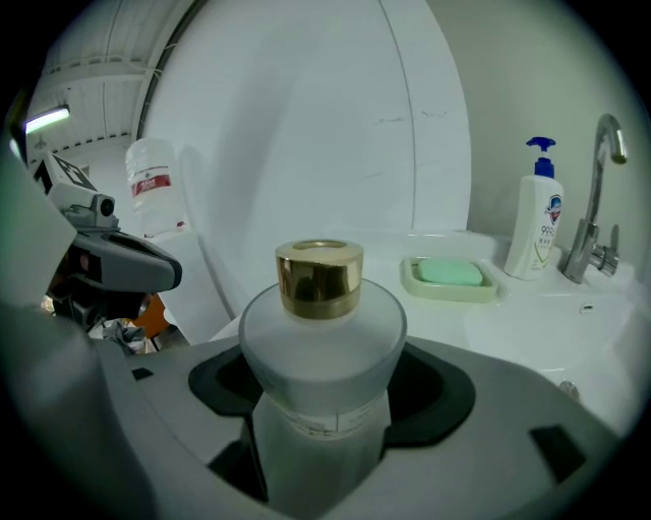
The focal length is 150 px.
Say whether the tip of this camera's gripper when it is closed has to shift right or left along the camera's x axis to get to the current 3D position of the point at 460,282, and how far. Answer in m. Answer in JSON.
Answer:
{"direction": "right", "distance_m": 0.169}

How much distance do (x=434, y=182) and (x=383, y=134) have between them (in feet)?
0.388

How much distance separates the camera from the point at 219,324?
0.793 metres

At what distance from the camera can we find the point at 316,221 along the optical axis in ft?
1.107

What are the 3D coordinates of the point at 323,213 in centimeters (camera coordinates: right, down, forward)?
(-0.6, -9.7, 32.2)

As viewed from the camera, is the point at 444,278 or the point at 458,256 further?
the point at 458,256

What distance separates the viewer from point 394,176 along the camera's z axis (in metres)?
0.234

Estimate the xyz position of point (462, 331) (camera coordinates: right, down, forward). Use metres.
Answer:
(0.137, 0.074, 0.116)

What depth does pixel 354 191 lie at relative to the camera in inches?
10.85

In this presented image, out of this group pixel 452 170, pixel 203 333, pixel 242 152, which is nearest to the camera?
pixel 452 170

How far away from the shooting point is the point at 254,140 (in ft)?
1.063

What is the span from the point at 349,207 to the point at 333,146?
125 millimetres

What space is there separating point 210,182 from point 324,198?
20.09 inches

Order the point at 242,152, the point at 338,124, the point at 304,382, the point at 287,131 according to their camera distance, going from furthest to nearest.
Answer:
1. the point at 242,152
2. the point at 287,131
3. the point at 338,124
4. the point at 304,382

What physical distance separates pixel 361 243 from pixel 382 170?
13.7 centimetres

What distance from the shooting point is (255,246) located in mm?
471

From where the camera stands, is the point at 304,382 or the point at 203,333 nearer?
the point at 304,382

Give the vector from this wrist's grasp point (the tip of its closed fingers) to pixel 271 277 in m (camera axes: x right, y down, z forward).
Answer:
(-0.179, 0.011, 0.390)

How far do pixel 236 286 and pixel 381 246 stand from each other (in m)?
0.676

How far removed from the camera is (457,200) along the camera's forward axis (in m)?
0.200

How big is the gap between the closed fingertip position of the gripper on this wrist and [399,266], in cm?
18.5

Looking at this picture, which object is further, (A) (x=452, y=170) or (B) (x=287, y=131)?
(B) (x=287, y=131)

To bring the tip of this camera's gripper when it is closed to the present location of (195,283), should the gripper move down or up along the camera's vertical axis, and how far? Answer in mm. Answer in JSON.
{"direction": "down", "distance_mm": 79}

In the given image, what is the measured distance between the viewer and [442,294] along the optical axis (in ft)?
0.511

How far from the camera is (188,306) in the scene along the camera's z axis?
62.5cm

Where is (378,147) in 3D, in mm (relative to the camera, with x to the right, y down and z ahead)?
(91, -193, 225)

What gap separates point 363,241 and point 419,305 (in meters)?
0.152
